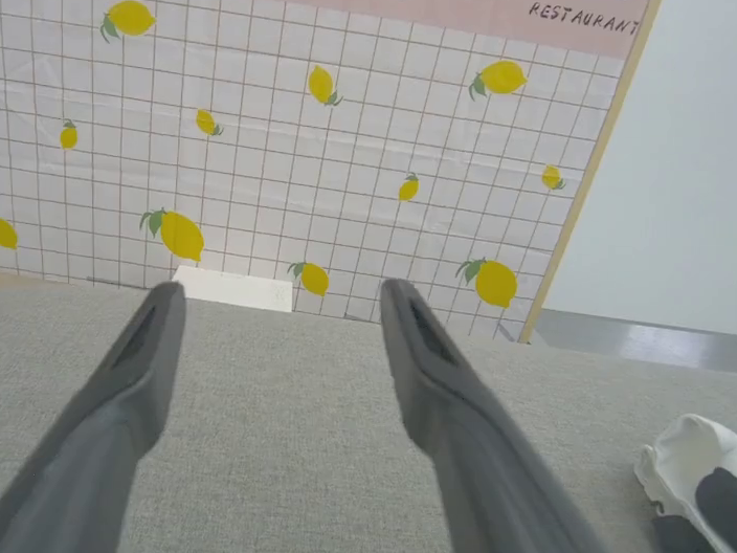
The estimated depth of the surface at (716, 146) from the camera is 1178 millimetres.
The camera is separated from the tiled lemon-print panel at pixel (222, 113) by 823 millimetres.
The surface at (5, 86) has a depth from the camera of 746 millimetres.
